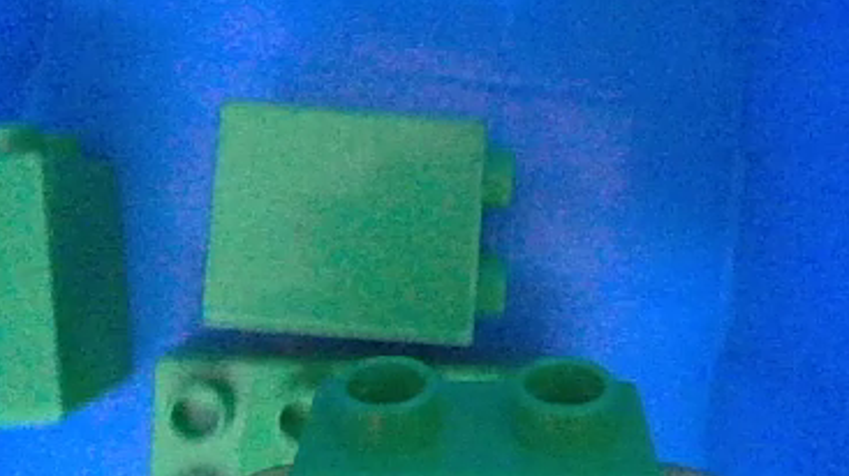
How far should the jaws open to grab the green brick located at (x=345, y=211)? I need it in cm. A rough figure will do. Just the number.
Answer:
4
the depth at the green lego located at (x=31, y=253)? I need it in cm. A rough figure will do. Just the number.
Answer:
13
